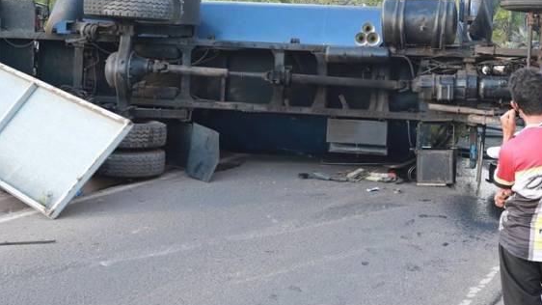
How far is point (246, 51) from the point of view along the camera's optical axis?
11.1 m

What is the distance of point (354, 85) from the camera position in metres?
10.5

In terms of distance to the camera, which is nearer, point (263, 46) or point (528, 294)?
point (528, 294)

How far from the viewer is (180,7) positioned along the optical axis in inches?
414

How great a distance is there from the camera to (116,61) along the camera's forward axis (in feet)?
32.9

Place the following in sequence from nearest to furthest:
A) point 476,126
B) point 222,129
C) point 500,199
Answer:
point 500,199 → point 476,126 → point 222,129

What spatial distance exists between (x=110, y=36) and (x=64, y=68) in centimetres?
110

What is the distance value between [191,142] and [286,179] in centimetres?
128

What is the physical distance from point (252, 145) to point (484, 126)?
12.1 feet

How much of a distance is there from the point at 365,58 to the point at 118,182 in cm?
335

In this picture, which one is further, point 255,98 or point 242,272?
point 255,98

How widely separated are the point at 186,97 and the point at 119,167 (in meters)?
1.42

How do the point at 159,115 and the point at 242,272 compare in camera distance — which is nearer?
the point at 242,272

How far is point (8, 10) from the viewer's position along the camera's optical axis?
1108cm

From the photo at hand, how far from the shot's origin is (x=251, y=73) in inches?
424

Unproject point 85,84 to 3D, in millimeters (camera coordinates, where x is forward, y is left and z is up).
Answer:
(11064, 2415, 886)

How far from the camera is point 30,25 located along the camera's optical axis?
10992 mm

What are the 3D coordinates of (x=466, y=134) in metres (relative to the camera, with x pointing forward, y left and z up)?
(10.42, -2.42, 0.22)

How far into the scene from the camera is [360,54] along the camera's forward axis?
10.3 meters

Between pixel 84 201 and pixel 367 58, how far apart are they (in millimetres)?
3793

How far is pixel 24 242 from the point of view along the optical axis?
719cm

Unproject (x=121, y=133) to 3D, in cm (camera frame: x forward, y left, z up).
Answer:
(854, 150, 19)

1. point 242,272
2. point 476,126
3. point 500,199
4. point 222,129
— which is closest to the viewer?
point 500,199
